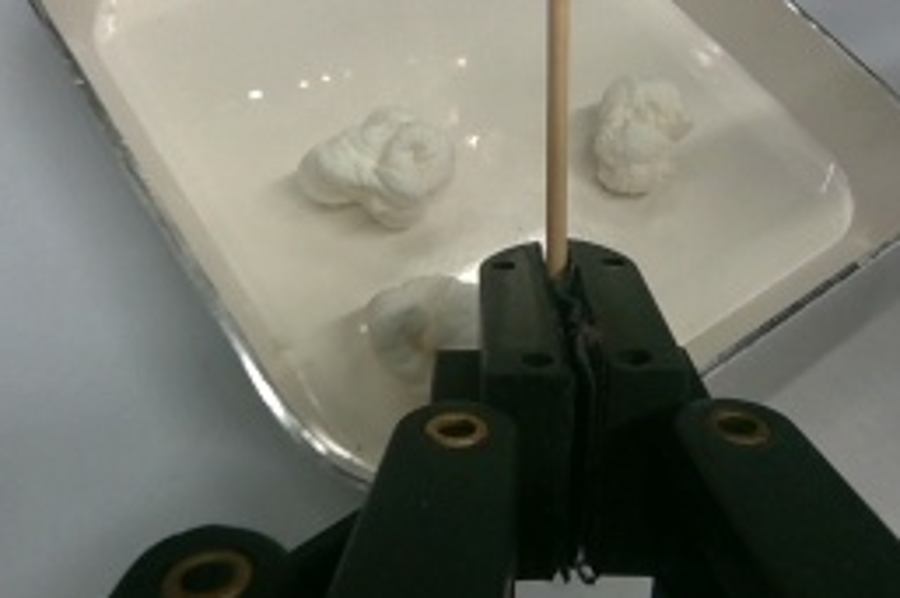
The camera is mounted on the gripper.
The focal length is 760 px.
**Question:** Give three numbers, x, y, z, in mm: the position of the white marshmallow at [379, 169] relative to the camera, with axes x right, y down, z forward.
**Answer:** -19, -22, 148

